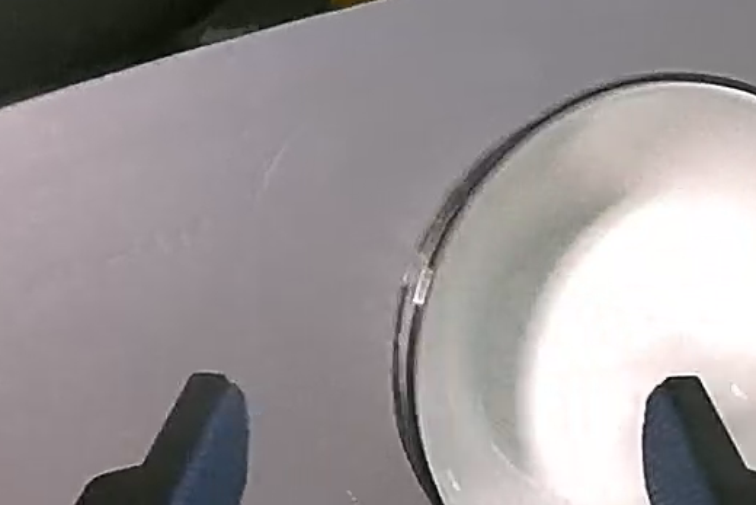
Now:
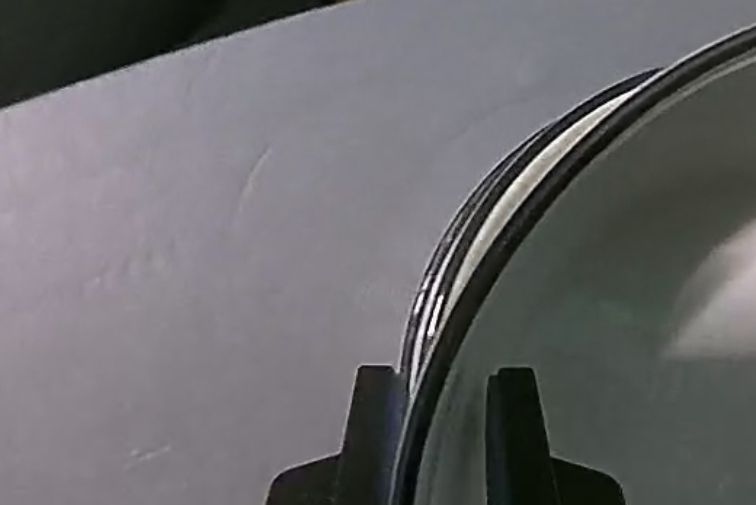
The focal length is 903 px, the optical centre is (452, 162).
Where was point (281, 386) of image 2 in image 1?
[284, 349]
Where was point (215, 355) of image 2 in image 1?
[227, 320]
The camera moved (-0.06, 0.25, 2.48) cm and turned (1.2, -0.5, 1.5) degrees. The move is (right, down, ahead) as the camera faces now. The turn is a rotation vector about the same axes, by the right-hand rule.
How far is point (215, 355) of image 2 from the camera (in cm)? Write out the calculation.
In image 1: (227, 320)
Lens distortion: too large to triangulate
Depth ≈ 18.8 cm
